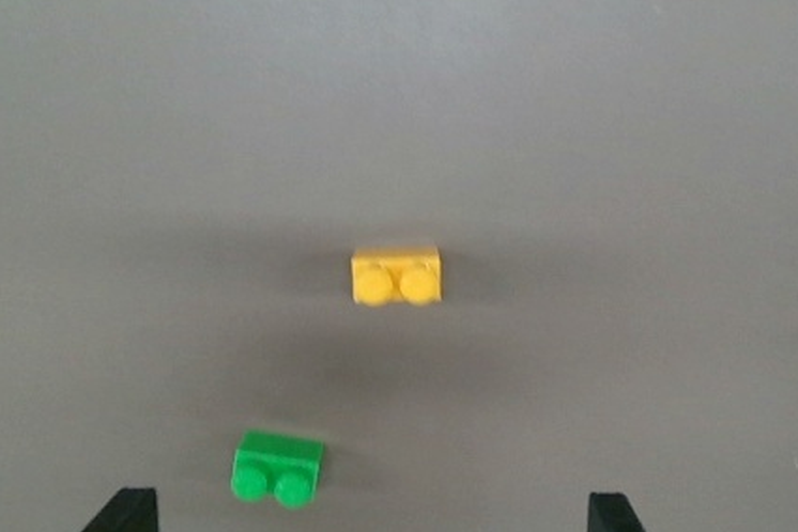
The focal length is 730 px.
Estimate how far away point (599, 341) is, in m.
0.572
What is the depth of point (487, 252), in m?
0.555
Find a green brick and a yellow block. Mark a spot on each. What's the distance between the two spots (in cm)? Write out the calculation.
Green brick: pixel (273, 463), depth ~ 54.1 cm
Yellow block: pixel (385, 275), depth ~ 51.2 cm
Gap in the image plane ~ 16.6 cm
Depth gap = 54.1 - 51.2 = 2.9 cm
Distance = sqrt(gap in the image plane**2 + depth gap**2) = sqrt(16.6**2 + 2.9**2) = 16.9 cm
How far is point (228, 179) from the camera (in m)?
0.538
